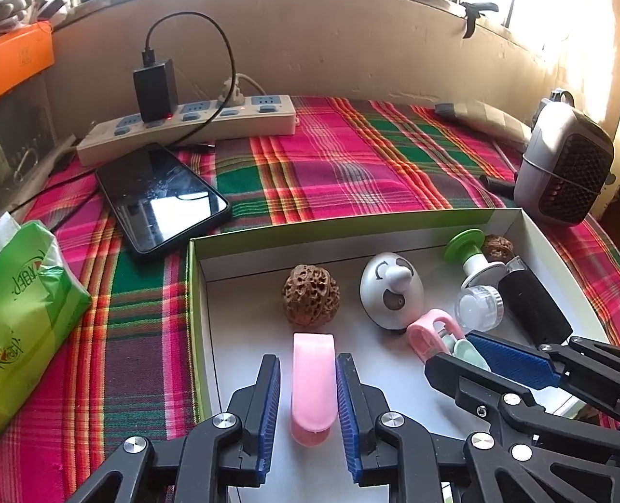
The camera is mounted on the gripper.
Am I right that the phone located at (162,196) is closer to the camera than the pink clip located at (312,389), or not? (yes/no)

No.

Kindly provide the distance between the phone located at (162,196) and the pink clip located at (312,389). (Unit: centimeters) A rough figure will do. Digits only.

18

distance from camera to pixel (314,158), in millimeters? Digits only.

271

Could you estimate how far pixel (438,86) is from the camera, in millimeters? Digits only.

455

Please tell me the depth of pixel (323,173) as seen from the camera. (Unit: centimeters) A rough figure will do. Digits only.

25

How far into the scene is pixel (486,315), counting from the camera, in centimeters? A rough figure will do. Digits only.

14

